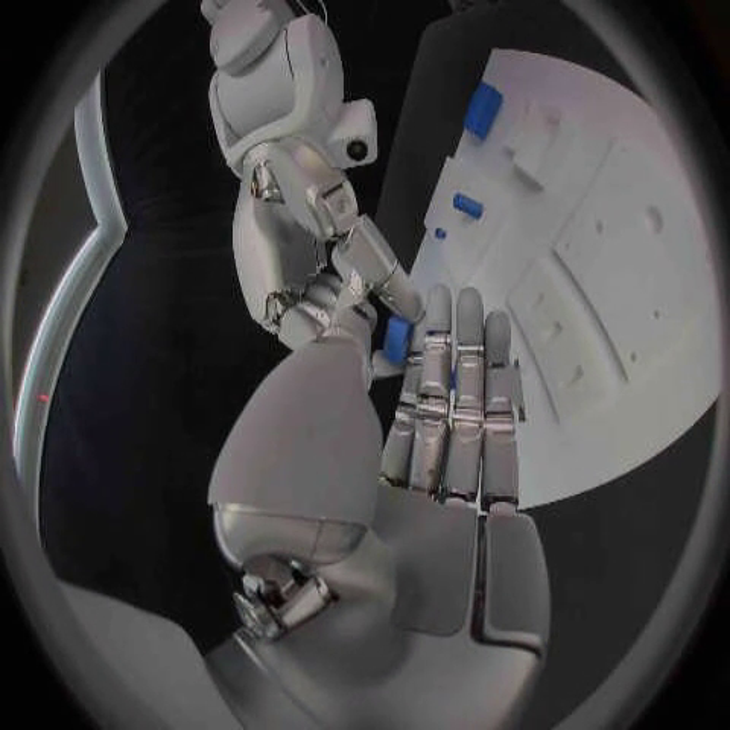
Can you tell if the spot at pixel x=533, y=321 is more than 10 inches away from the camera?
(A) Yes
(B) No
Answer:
B
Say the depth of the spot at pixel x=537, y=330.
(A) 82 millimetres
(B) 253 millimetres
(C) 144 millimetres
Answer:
C
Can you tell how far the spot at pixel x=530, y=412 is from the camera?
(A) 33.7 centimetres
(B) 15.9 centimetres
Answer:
B
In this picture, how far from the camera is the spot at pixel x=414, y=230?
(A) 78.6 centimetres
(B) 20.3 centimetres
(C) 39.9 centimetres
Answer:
C
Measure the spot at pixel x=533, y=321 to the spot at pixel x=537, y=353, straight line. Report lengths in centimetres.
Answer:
2.3 centimetres
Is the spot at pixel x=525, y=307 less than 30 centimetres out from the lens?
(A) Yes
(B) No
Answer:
A
